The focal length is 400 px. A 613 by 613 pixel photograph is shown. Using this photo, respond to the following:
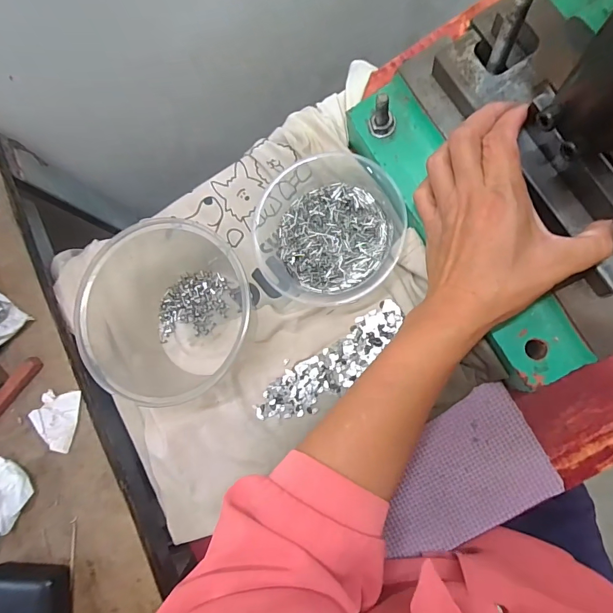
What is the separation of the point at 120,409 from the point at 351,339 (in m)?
0.233

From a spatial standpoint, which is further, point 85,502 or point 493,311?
point 85,502

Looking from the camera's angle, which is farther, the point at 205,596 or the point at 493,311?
the point at 493,311

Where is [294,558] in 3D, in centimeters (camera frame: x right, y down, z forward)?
(-0.7, 14.0, 21.5)

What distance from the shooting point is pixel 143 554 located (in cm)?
32.8

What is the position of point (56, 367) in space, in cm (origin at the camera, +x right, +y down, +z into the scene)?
(-22.8, 5.6, 36.4)

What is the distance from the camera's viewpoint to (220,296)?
0.379 meters

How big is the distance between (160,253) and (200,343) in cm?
9.4

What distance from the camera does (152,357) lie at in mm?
381

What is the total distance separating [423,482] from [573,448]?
125 millimetres

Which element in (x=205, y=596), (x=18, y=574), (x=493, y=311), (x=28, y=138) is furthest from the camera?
(x=28, y=138)

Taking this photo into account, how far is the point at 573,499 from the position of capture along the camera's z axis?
0.441 meters

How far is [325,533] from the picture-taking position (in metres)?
0.223

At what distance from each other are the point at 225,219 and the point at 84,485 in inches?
10.60

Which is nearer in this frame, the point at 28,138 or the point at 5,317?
the point at 5,317

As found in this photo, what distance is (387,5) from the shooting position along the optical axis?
0.524m

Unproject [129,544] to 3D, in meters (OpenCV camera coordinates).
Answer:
(-0.149, 0.200, 0.328)

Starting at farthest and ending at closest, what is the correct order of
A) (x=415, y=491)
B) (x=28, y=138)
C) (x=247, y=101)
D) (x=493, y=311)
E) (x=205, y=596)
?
(x=247, y=101)
(x=28, y=138)
(x=415, y=491)
(x=493, y=311)
(x=205, y=596)

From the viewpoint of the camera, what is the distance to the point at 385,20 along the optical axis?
0.535 meters

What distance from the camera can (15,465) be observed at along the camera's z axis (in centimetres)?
35.1

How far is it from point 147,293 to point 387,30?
1.541 ft

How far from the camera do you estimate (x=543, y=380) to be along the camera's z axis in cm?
27.5

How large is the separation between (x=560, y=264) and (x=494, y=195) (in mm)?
55
